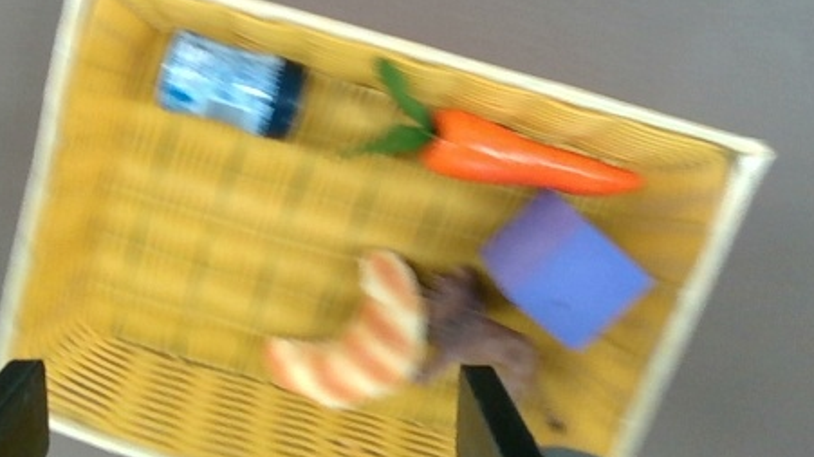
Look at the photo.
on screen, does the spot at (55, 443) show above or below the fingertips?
below
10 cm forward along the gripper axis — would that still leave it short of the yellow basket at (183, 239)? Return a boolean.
true
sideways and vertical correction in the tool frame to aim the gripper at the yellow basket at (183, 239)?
6.8 cm to the left and 5.0 cm down
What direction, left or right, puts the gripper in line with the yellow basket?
left
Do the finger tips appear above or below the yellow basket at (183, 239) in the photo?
below
